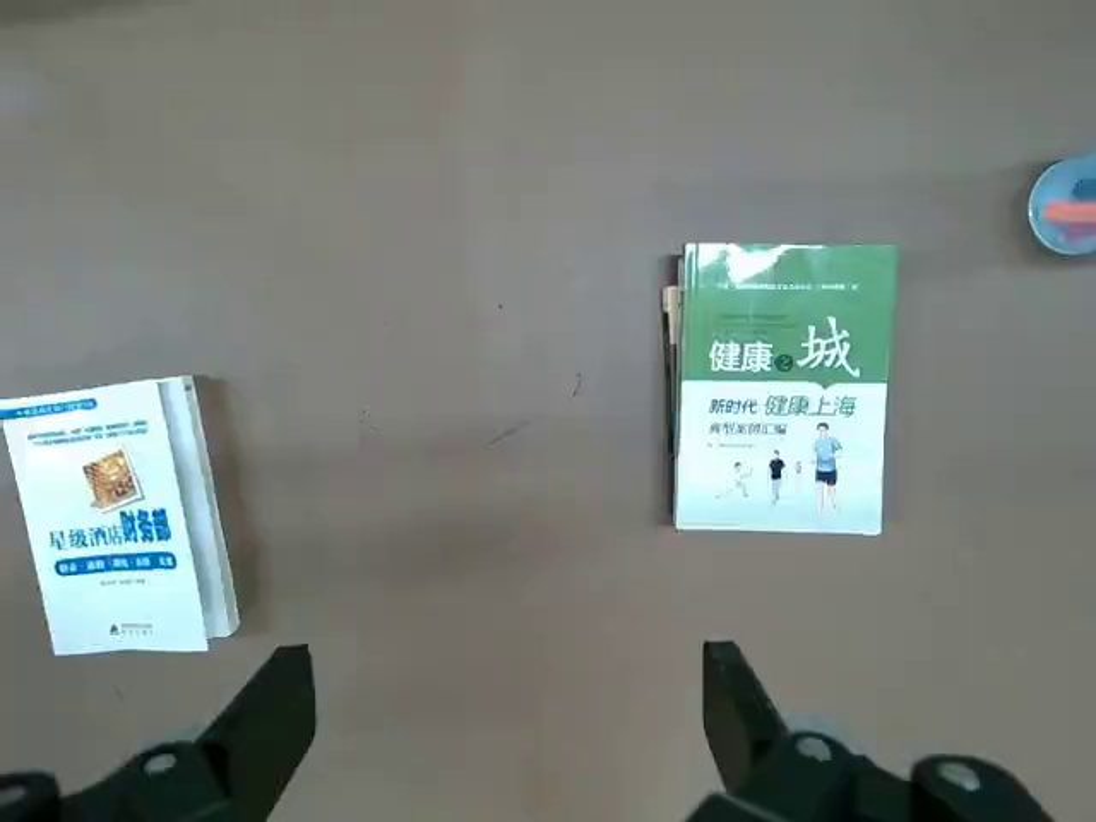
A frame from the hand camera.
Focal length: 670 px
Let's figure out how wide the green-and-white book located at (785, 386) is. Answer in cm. 17.9
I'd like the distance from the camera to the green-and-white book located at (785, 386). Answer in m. 0.550
